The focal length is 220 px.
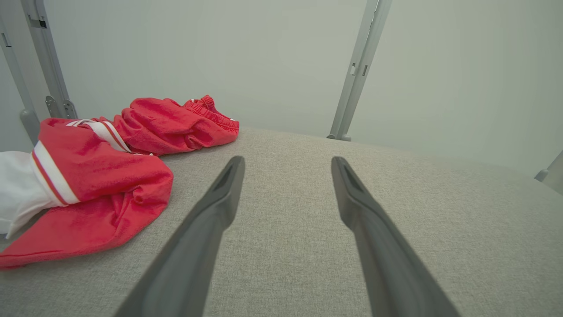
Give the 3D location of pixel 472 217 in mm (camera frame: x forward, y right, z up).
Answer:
(313, 287, -98)

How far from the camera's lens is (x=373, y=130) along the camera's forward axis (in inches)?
32.67

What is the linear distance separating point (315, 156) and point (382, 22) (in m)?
0.53

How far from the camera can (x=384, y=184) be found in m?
0.35

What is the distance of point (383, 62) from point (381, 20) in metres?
0.12

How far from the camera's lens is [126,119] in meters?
0.30

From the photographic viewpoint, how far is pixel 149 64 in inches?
27.17

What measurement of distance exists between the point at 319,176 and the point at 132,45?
0.72 m

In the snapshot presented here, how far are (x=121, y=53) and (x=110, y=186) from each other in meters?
0.66

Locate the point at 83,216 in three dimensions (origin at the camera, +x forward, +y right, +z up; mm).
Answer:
(207, -196, -65)

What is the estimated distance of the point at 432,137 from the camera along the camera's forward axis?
840mm

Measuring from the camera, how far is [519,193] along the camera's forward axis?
40.9 cm

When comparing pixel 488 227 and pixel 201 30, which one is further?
pixel 201 30

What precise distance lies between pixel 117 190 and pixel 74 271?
80mm

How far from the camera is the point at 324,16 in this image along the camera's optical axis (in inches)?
24.85

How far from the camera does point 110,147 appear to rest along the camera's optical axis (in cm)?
24.3

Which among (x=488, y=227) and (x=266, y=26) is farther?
(x=266, y=26)

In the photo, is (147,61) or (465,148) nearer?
(147,61)

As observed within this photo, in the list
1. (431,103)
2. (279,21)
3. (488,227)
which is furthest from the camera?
(431,103)

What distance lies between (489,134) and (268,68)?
91.0 centimetres

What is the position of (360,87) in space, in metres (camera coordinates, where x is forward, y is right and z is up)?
(0.745, 0.278, 0.225)

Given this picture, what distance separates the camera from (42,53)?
646 mm

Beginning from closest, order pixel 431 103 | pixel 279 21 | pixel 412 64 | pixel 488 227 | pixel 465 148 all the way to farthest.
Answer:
1. pixel 488 227
2. pixel 279 21
3. pixel 412 64
4. pixel 431 103
5. pixel 465 148
